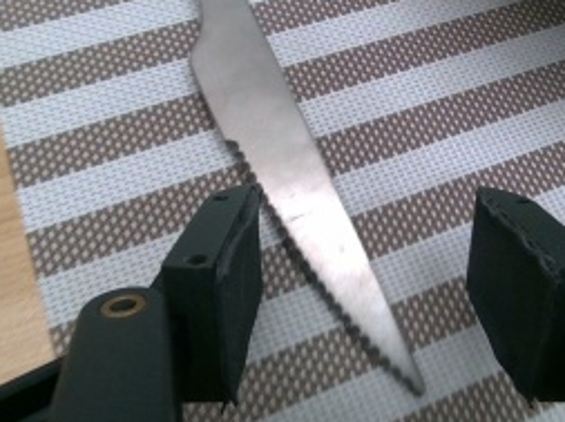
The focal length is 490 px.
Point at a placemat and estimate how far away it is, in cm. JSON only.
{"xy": [494, 74], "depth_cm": 13.4}
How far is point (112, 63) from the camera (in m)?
0.124
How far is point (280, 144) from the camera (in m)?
0.119
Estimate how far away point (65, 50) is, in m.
0.125
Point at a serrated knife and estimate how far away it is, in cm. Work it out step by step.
Pixel: (237, 70)
Endpoints: (265, 197), (326, 169)
Size in the image = √((326 − 265)² + (197 − 169)²) = 67 px
Actual size ≈ 1.6 cm
Distance from the camera = focal length × actual size ÷ size in the image = 490 × 1.6 ÷ 67 = 11.7 cm
